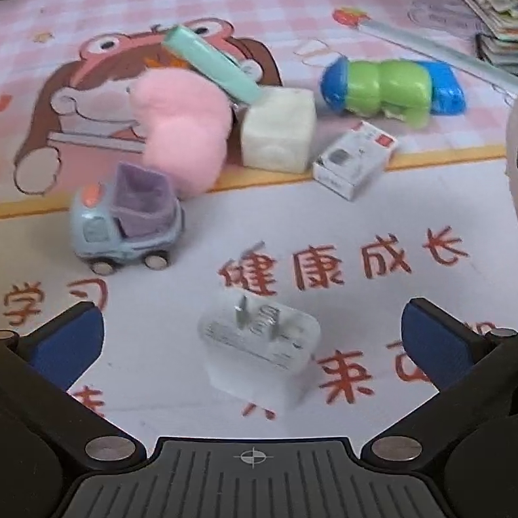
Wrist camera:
- Give me the width of the whitish cube @ (278, 127), please. (in inches)
- ~1.8 in
- Depth of the white plug adapter @ (260, 353) from the viewer, in inches?
- ~6.9 in
- What's the spatial distance between the whitish cube @ (278, 127) and the white plug adapter @ (260, 353), in inches?
- ~6.3 in
